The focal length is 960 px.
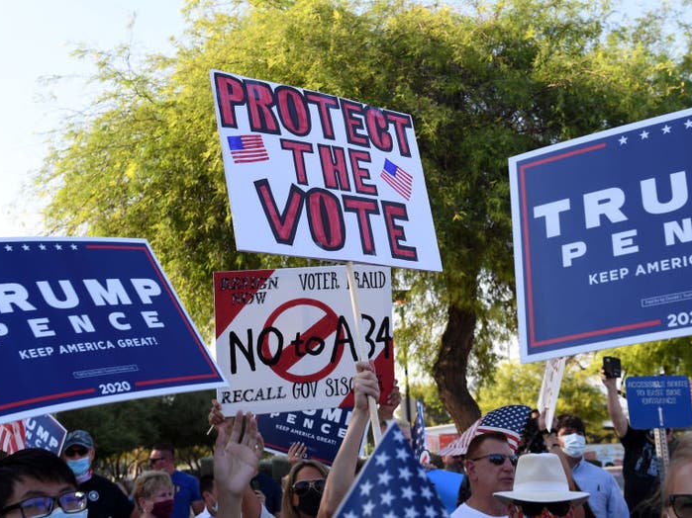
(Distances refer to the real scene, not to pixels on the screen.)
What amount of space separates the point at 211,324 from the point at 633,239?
13.0 m

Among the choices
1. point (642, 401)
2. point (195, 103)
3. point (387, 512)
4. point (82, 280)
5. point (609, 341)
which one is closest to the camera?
point (387, 512)

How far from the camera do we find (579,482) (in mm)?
6545

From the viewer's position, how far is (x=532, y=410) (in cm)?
673

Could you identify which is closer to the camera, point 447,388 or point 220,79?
point 220,79

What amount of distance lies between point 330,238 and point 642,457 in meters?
3.83

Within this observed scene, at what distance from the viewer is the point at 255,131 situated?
4859 millimetres

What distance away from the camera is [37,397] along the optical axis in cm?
347

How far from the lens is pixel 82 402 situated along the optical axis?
3.53 metres

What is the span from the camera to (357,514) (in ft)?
8.01

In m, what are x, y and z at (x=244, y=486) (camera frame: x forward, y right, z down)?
(3.84, -0.41, 0.91)

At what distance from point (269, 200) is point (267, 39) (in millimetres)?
10646

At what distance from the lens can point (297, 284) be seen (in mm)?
5978

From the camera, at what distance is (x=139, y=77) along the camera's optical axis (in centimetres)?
1609

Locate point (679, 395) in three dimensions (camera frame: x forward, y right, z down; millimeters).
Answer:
(8362, 2958, 1217)

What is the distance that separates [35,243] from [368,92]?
11095 mm

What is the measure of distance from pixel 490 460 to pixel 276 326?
1640 millimetres

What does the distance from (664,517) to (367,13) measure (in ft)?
43.4

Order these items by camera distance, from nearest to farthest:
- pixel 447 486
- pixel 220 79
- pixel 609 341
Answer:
pixel 609 341
pixel 220 79
pixel 447 486

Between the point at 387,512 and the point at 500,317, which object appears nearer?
the point at 387,512

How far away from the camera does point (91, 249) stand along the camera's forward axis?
4.07 m

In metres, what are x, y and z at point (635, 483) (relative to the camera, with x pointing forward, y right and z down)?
(7.05, 2.16, 1.68)

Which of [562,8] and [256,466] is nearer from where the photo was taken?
[256,466]
